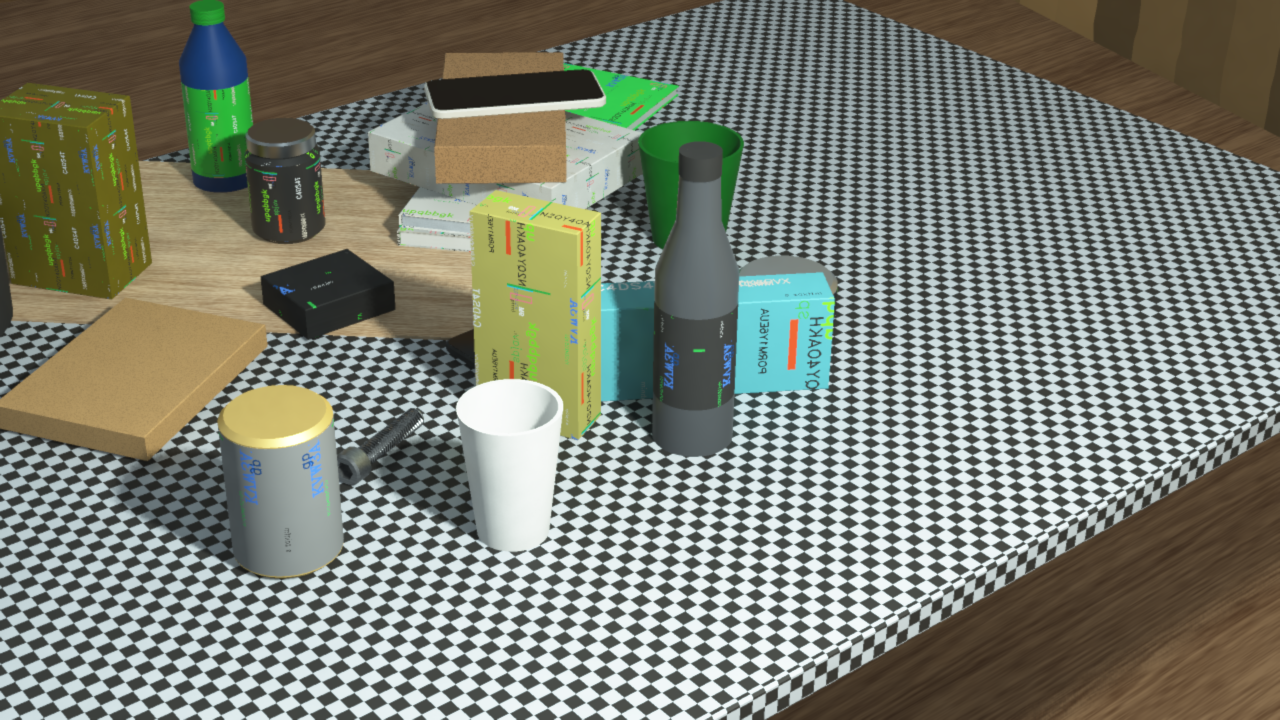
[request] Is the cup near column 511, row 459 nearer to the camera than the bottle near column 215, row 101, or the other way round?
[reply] Going with the cup.
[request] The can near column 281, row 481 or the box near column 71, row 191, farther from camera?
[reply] It's the box.
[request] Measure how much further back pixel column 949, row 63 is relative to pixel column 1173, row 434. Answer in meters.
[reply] Pixel column 949, row 63 is farther by 0.64 m.
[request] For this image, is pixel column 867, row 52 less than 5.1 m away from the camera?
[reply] Yes
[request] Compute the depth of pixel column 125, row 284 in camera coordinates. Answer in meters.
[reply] 1.59 m, roughly.
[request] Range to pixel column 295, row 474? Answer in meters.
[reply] It's 1.21 m away.
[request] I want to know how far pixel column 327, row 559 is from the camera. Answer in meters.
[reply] Estimated at 1.26 m.
